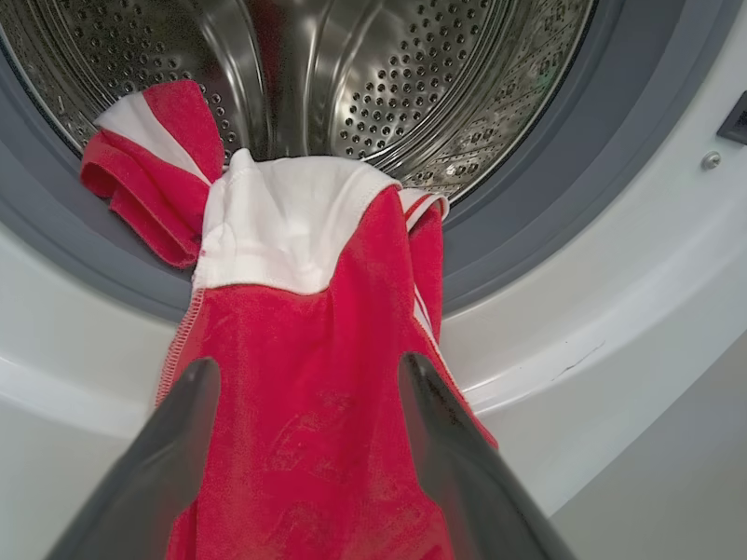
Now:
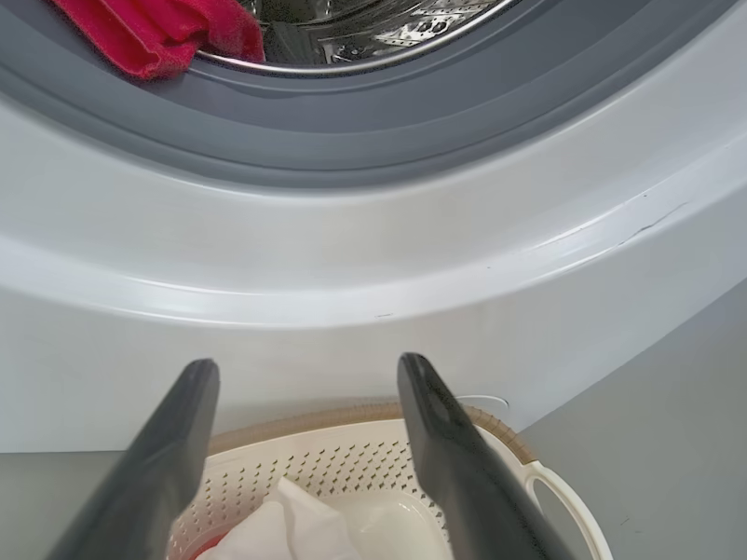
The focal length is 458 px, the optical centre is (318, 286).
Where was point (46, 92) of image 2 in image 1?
[118, 277]
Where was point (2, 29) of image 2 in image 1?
[96, 240]
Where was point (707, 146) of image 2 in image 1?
[602, 307]
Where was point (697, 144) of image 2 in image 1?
[594, 306]
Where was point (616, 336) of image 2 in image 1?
[575, 460]
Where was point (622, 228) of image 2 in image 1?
[550, 369]
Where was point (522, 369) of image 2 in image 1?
hidden
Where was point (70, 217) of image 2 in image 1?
[116, 361]
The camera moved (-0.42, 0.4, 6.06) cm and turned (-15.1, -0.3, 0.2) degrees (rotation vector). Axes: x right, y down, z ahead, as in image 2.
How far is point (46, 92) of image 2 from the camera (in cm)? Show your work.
Match in image 1: (118, 277)
Lens distortion: small
Corrected for the turn = (118, 277) rotated by (15.1, 0.3, -0.2) degrees = (112, 154)
Parallax in x = 112 - 46 = 66 px
Pixels from centre = 112 - 318 = -206 px
Depth = (focal length × move right - pixels from centre × move ahead) / parallax = (458 × (-0.42) - (-206) × 6.06) / 66 = (-192.36 - (-1248.36)) / 66 = 1056 / 66 = 16.0 cm
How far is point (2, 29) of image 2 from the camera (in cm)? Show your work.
Match in image 1: (96, 240)
Lens distortion: too large to triangulate
Depth by eye ≈ 13.5 cm
